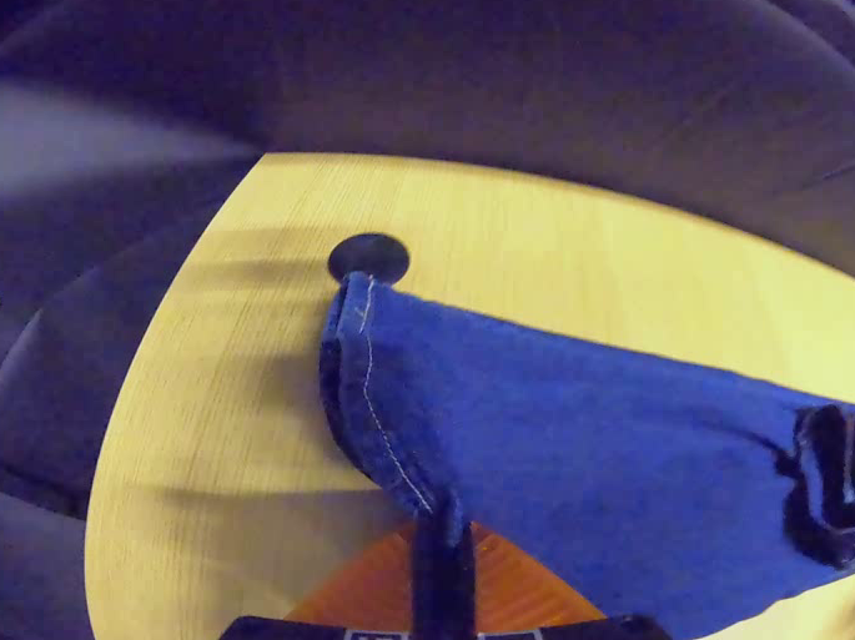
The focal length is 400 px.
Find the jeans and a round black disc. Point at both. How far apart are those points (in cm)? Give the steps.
Jeans: at (593, 453), depth ≈ 21.2 cm
Round black disc: at (368, 256), depth ≈ 26.9 cm
Difference in the image plane ≈ 19.9 cm
Depth difference = 26.9 - 21.2 = 5.7 cm
Total distance = √(difference in the image plane² + depth difference²) = √(19.9² + 5.7²) = 20.7 cm
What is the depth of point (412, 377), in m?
0.22
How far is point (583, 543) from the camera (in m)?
0.18
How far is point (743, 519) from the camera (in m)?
0.19
